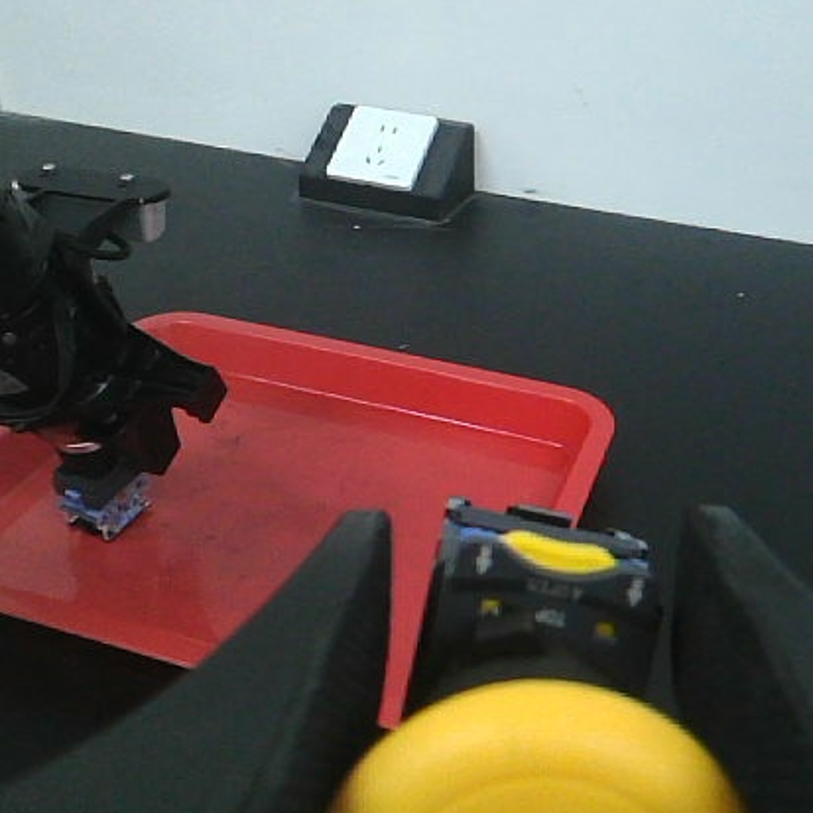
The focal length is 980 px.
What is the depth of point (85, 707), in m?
0.428
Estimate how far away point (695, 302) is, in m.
0.785
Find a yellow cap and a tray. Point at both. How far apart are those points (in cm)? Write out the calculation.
Yellow cap: at (516, 762), depth ≈ 8.3 cm
Tray: at (327, 428), depth ≈ 60.8 cm
Gap in the image plane ≈ 12.9 cm
Depth gap = 60.8 - 8.3 = 52.5 cm
Total distance = √(gap in the image plane² + depth gap²) = √(12.9² + 52.5²) = 54.1 cm
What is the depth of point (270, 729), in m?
0.075
